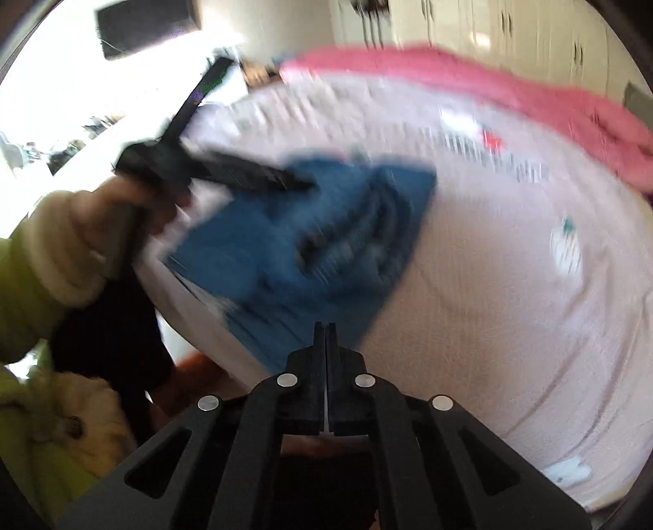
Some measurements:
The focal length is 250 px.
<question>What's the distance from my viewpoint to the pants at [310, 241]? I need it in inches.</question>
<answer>6.4 inches</answer>
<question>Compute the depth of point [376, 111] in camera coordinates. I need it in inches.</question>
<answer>17.5 inches</answer>
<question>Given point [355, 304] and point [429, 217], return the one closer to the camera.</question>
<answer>point [355, 304]</answer>
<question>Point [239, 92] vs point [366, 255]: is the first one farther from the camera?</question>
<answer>yes</answer>
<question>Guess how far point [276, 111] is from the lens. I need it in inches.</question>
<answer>20.3 inches</answer>
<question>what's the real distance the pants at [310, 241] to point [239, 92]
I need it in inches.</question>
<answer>73.6 inches</answer>
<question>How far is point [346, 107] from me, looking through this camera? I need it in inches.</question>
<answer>18.5 inches</answer>
